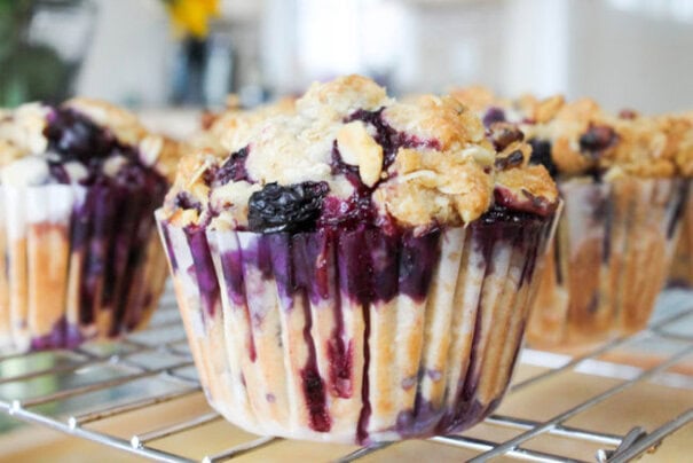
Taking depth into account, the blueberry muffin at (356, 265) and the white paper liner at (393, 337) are 1.5 centimeters apart.
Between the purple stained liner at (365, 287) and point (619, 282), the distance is 10.1 centimeters.
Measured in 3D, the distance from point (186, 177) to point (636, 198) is 10.6 centimeters.
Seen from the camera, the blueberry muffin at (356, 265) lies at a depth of 22.2 centimeters.
